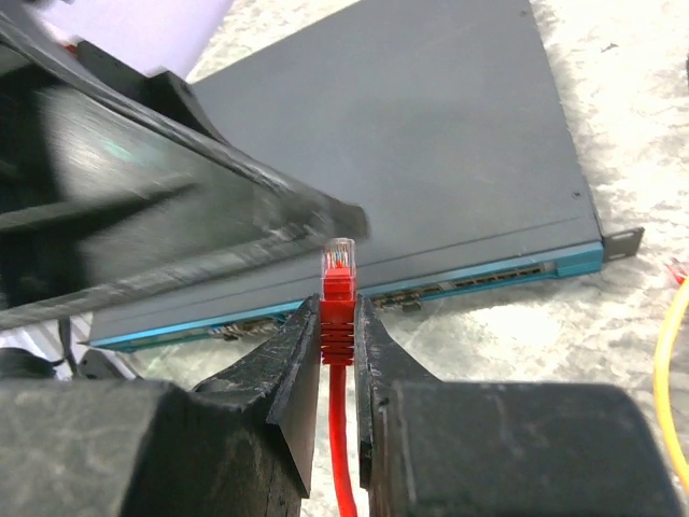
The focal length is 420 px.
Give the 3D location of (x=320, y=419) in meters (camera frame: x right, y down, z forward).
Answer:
(-0.024, 0.122, 0.315)

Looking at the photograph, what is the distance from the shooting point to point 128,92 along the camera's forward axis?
0.177 m

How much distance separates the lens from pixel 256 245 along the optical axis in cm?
10.5

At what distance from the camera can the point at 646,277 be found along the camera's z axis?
251 millimetres

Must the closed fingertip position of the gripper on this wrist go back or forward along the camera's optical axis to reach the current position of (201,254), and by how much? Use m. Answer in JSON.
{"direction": "back", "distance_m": 0.044}

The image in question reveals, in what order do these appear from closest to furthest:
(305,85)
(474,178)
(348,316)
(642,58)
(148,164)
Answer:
(148,164)
(348,316)
(474,178)
(642,58)
(305,85)

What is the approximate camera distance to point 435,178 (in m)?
0.292

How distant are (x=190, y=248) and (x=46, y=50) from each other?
0.059 metres

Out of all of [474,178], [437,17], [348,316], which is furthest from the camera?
[437,17]

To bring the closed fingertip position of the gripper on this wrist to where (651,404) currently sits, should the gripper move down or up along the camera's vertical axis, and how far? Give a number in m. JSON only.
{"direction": "down", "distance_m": 0.063}

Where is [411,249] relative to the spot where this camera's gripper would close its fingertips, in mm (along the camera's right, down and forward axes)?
(44, -23, 131)

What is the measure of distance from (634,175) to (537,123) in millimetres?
73

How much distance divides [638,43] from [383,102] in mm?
189

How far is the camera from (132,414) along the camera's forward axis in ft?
0.108

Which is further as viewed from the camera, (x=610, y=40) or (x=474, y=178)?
(x=610, y=40)

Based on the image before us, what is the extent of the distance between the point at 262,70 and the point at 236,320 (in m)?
0.258

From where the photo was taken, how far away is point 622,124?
0.289 metres

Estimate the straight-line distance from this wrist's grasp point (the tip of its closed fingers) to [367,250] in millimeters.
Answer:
150

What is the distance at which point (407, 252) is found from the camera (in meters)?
0.282

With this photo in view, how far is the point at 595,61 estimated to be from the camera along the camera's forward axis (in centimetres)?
31.5

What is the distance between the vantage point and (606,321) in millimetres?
253

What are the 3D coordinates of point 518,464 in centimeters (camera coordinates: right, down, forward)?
(1.2, 1.5, 3.0)

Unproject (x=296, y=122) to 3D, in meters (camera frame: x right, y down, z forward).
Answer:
(-0.050, -0.120, 0.378)

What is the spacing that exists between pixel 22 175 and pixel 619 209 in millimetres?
306

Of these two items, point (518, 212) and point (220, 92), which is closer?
point (518, 212)
